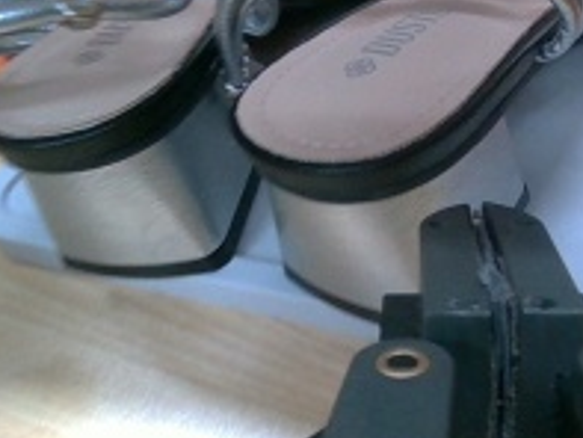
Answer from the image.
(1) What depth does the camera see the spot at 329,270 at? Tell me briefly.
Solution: Depth: 0.15 meters.
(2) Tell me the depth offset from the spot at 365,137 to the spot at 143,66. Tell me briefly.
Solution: 0.04 meters more distance.
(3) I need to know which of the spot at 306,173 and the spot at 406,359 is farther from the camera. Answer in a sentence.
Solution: That would be the spot at 306,173.
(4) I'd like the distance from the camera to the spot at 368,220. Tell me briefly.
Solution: 0.13 meters from the camera.
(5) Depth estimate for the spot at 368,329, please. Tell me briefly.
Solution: 0.16 meters from the camera.
